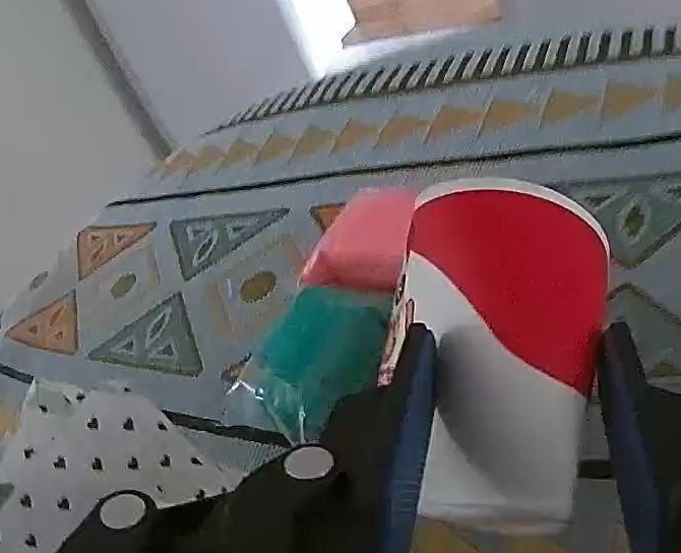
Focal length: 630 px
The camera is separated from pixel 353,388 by 18.5cm.
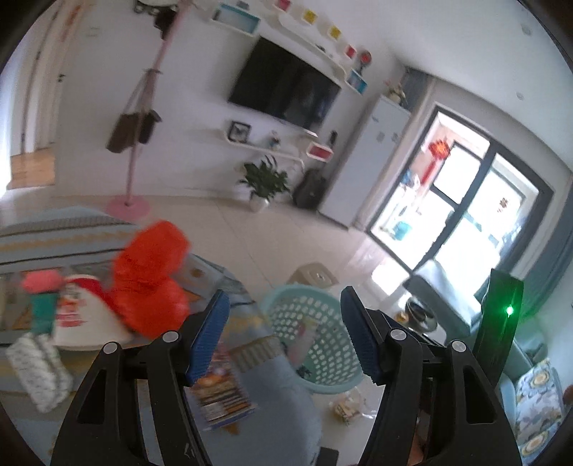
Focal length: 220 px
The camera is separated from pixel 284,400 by 19.0cm.
